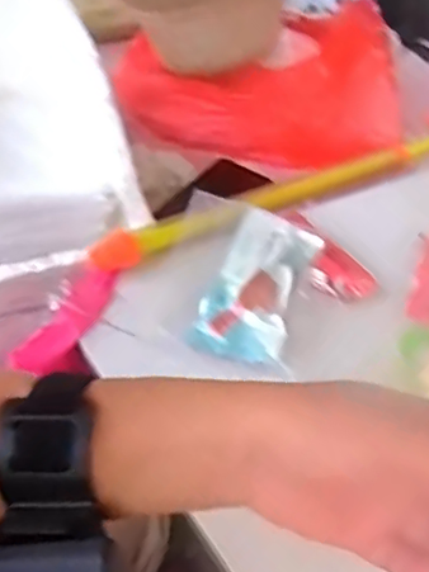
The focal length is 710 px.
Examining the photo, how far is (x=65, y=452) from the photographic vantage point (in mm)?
261

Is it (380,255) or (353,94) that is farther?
(353,94)

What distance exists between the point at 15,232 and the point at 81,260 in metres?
0.067

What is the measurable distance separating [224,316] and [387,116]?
17.74 inches

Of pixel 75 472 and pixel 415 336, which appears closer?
pixel 75 472

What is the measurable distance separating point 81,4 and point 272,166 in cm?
31.8

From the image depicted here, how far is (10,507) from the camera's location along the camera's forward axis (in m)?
0.274

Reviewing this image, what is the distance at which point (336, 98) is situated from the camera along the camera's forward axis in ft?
2.785

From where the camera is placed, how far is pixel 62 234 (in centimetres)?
68.2

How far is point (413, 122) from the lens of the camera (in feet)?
3.251

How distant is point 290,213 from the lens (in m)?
0.755

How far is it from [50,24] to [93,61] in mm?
81

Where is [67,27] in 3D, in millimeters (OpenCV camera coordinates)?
(-155, -275, 784)

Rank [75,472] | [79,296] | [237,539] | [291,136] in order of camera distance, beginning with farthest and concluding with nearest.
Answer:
[291,136] → [79,296] → [237,539] → [75,472]

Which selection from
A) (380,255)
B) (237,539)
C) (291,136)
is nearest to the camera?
(237,539)

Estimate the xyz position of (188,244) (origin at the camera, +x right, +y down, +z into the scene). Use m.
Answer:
(-0.024, -0.039, 0.674)

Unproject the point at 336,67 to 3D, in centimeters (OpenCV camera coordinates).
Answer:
(14.7, -25.9, 85.0)

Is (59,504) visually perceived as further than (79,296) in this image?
No

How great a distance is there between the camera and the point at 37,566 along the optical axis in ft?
0.849

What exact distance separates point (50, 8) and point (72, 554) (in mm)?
674

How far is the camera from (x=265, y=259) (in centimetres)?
66.9

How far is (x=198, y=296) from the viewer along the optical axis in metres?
0.642

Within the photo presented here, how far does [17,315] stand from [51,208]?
0.342 ft
